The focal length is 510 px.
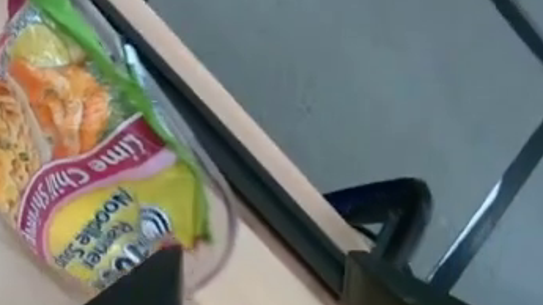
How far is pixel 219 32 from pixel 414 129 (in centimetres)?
64.7

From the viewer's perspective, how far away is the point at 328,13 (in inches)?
60.05

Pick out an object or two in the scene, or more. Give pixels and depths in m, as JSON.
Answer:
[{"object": "yellow-and-red noodle packet", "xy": [63, 167], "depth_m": 0.200}]

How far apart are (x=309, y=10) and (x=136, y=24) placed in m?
1.25

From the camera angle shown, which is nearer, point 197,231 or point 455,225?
point 197,231

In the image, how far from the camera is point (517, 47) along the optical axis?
1818mm

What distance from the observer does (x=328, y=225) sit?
34.5cm

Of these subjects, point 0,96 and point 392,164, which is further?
point 392,164

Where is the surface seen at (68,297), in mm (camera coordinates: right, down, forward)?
(-115, 82, 274)

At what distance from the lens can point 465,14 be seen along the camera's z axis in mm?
1749

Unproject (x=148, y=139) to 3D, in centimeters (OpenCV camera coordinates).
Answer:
(-4.5, -0.5, 18.5)

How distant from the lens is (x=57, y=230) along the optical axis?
219mm

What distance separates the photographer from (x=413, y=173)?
1.54 m

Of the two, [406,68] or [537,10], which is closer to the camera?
[406,68]

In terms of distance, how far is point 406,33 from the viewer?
1631 millimetres

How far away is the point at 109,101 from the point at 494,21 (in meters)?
1.84

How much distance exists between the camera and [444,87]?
5.419ft

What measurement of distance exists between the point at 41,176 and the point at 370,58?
56.21 inches
